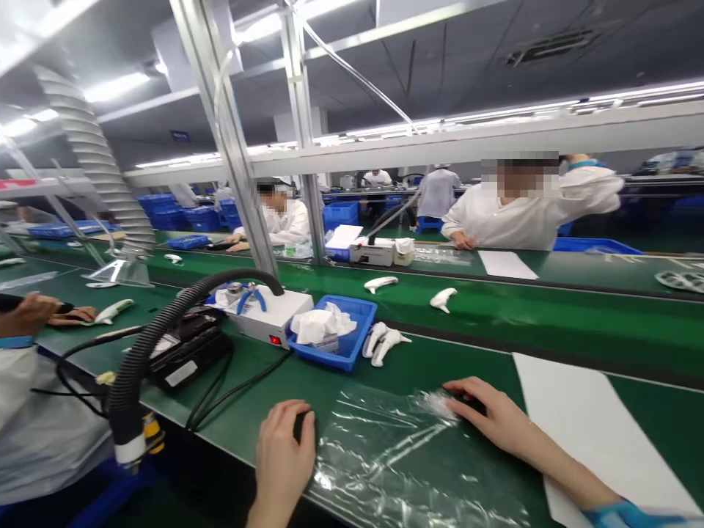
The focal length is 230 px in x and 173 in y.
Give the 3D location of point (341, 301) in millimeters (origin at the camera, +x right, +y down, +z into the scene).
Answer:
(-32, 126, 594)

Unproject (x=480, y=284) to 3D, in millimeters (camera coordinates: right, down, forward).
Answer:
(579, 127, 1194)

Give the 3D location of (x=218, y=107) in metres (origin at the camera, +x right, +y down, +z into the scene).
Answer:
(-0.226, -0.355, 0.346)

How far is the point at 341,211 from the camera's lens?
3363mm

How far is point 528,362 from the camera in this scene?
488 millimetres

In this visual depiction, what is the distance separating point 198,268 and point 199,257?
0.09 metres

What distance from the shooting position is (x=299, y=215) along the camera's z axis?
4.287ft

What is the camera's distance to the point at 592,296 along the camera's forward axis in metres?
0.91

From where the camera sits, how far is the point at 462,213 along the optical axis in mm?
1198

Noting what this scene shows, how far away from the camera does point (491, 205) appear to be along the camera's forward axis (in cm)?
105.9

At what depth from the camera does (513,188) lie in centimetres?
96.6

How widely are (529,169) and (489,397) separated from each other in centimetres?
97.7

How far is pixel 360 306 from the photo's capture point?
1.921ft

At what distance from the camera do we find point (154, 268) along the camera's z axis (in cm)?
98.9
